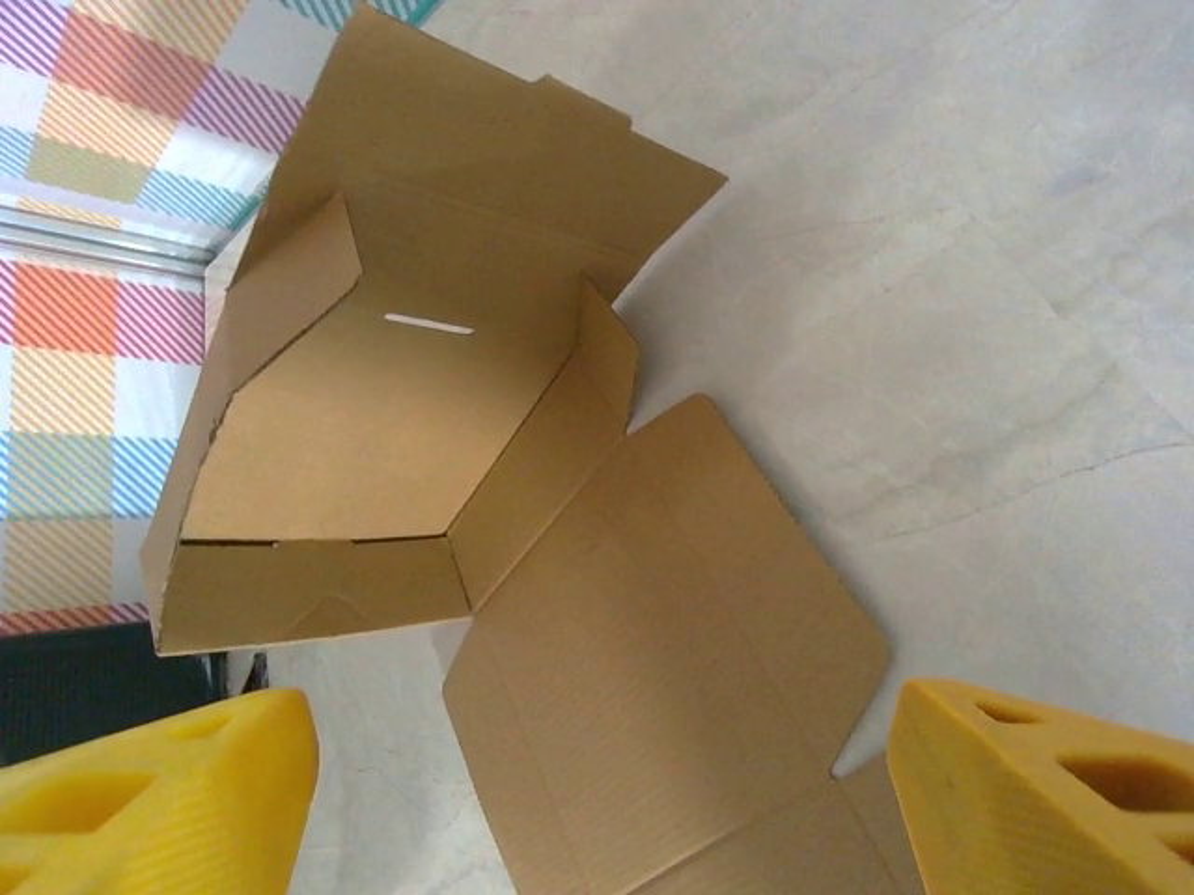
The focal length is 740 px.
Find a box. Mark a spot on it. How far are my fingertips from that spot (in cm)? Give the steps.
Where the fingertips would meet: pixel (600, 726), depth ≈ 9.3 cm
Box: pixel (407, 452), depth ≈ 34.5 cm
Forward = object depth - fingertip depth = 34.5 - 9.3 = 25.2 cm
Right of the fingertips ≈ -8.6 cm
Down from the fingertips ≈ -3.4 cm
Distance = √(forward² + right² + down²) = √(25.2² + (-8.6)² + (-3.4)²) = 26.8 cm
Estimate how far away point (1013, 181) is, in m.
0.209
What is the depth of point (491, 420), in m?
0.355
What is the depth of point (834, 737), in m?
0.241
